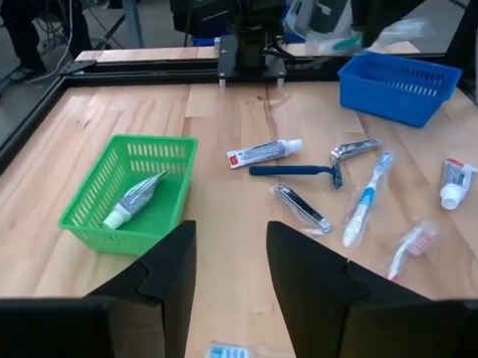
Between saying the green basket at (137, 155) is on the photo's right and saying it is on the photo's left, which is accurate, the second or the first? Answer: the second
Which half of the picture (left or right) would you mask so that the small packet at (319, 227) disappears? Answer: right
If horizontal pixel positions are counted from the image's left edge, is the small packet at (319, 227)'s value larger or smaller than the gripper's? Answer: larger
